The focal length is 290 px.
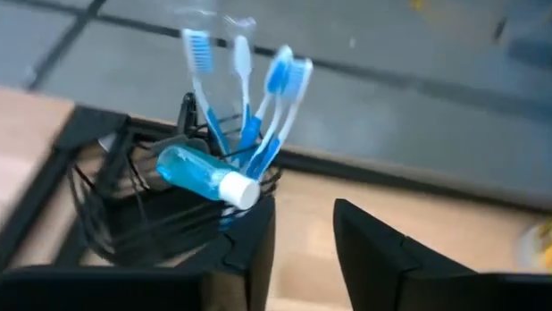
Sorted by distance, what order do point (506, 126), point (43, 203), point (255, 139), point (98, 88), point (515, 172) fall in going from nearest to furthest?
point (255, 139)
point (43, 203)
point (98, 88)
point (515, 172)
point (506, 126)

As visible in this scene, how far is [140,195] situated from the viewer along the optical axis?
0.303 m

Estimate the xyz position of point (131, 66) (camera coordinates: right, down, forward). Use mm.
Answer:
(-749, -461, 1500)

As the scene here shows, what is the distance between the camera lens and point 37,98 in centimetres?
35.5

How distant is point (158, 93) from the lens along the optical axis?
1440 millimetres

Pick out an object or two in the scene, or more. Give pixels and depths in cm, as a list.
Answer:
- black holder [145,206]: 29.7 cm

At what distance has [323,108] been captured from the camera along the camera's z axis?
1.592m

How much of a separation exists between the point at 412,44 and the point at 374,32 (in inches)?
11.17

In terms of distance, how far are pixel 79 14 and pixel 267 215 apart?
2.070m

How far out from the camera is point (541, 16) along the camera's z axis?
2588 millimetres

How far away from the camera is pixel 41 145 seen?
325mm

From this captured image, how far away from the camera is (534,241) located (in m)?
0.345

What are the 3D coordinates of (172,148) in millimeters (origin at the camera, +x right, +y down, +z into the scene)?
(-85, -5, 239)

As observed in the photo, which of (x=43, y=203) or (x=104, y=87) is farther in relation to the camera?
(x=104, y=87)

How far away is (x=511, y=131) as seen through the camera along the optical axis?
1.767 meters

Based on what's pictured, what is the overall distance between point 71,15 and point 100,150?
5.843 feet

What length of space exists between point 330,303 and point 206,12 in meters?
1.948

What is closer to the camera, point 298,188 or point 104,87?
point 298,188
